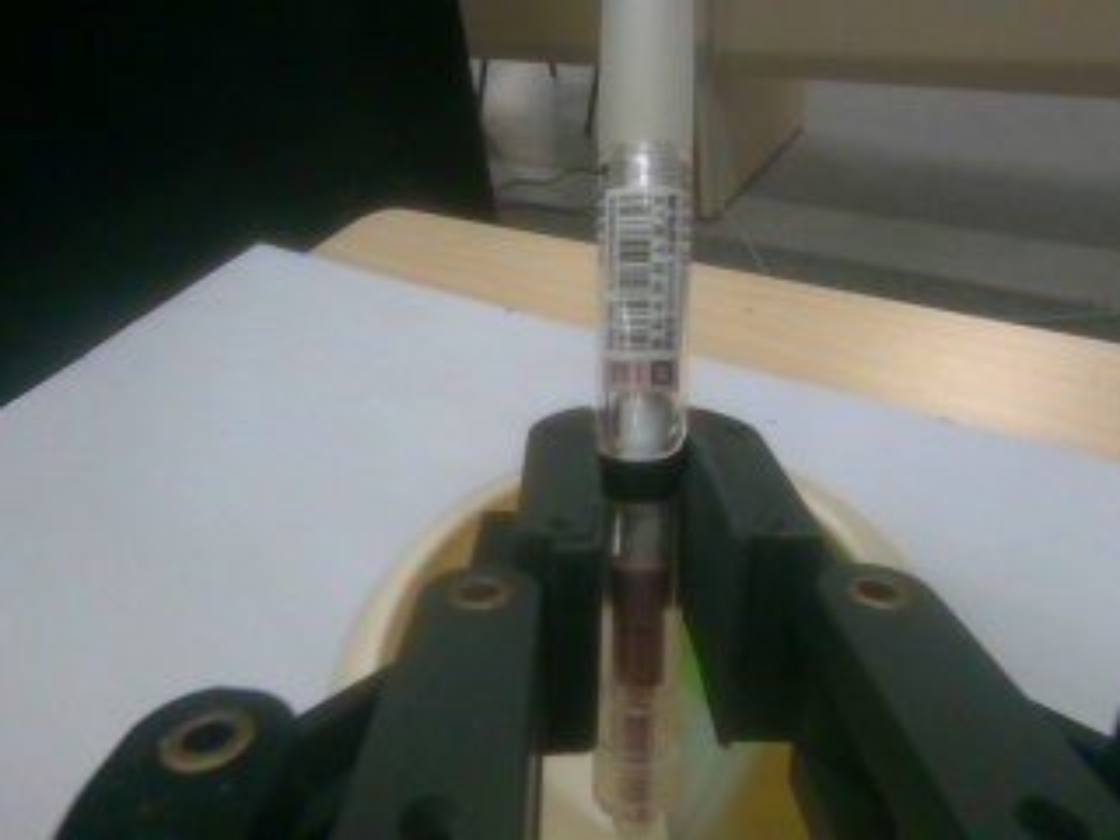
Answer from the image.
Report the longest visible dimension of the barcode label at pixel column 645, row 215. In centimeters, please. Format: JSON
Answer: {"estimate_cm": 2.0}
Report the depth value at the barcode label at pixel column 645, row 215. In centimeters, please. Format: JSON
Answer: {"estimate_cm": 7.6}
